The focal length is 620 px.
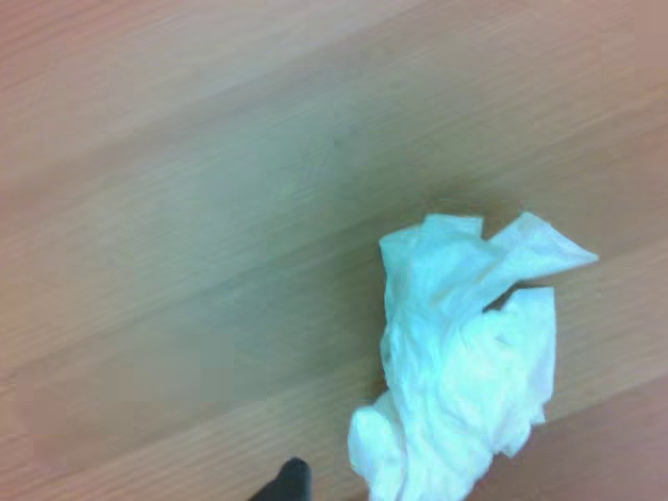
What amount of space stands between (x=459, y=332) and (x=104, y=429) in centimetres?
12.1

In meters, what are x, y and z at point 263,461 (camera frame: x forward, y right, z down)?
(0.208, -0.026, 0.069)

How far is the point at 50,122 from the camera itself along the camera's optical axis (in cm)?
19.8

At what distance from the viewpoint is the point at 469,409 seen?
16.7 centimetres

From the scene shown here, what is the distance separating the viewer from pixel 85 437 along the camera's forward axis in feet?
0.680

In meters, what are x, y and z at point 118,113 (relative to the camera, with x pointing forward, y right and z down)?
(0.198, -0.070, -0.044)

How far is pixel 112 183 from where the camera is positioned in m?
0.200

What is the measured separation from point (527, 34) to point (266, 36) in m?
0.081

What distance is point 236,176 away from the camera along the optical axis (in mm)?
200

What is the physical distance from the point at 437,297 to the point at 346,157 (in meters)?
0.057

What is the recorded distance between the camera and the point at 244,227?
201 mm

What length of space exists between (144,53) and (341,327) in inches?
4.18

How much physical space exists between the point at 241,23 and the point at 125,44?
3.6 cm

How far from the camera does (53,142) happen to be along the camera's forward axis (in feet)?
0.653

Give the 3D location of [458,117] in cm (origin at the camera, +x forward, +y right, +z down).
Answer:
(19.8, 3.7, -4.3)

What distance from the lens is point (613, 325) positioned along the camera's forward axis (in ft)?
0.669

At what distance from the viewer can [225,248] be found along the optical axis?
0.202 m

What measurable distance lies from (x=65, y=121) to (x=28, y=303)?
0.195ft
